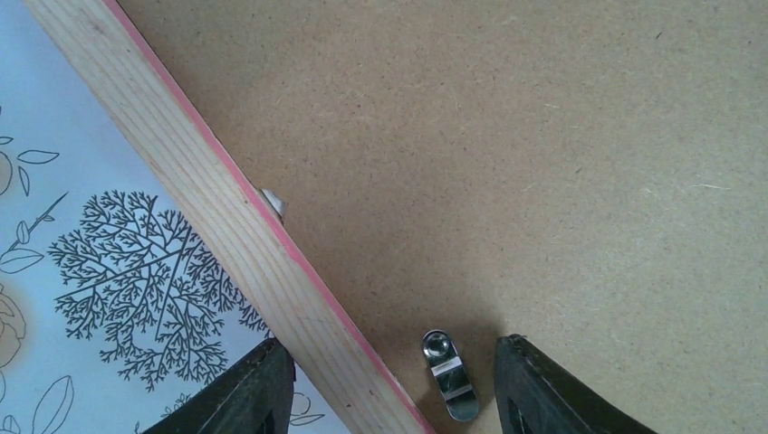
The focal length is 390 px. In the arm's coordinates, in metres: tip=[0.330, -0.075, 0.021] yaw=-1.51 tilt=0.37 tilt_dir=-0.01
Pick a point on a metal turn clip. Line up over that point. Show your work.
Metal turn clip: pixel (438, 347)
Going straight down, the gripper lands at: (392, 342)
Offset right in the picture: about 0.013 m
Offset up in the picture: about -0.001 m
Picture right, in the arm's axes = (cos(yaw), sin(yaw)) = (cos(-1.51), sin(-1.51)) = (0.061, -0.998)
Picture up, in the arm's axes = (-sin(yaw), cos(yaw)) = (0.998, 0.061)
Move = offset right * picture right + offset up * picture up = 0.013 * (0.061, -0.998) + (-0.001) * (0.998, 0.061) = (0.000, -0.013) m
Target = tip + move = (0.330, -0.075) + (0.000, -0.013) = (0.330, -0.088) m
Length of the move = sqrt(0.000^2 + (-0.013)^2) = 0.013 m
Lined up before the move (within 0.02 m)? 0.013 < 0.02, so yes
